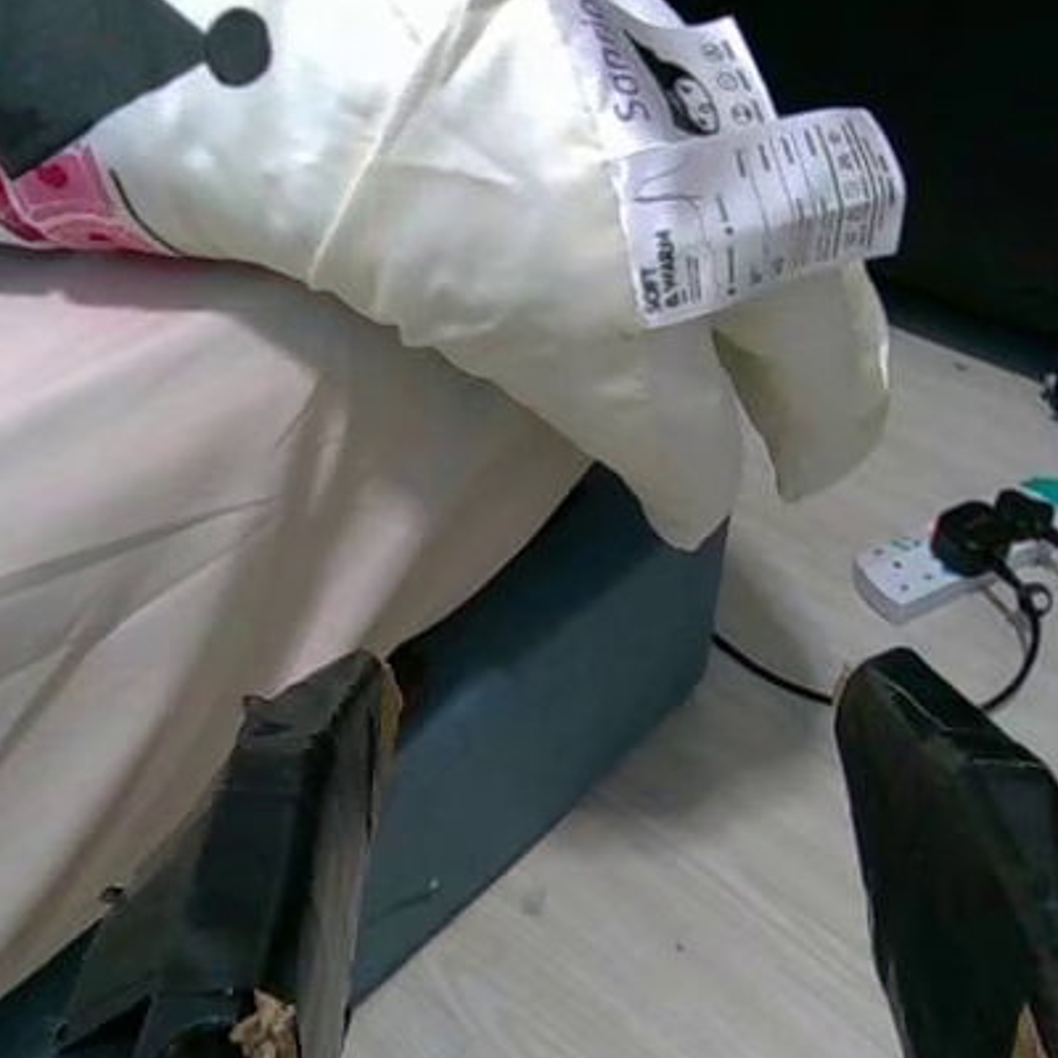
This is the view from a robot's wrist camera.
How wide do my fingers need to spread to hold the white care label at (x=733, y=215) (millimetres)? Answer: 44
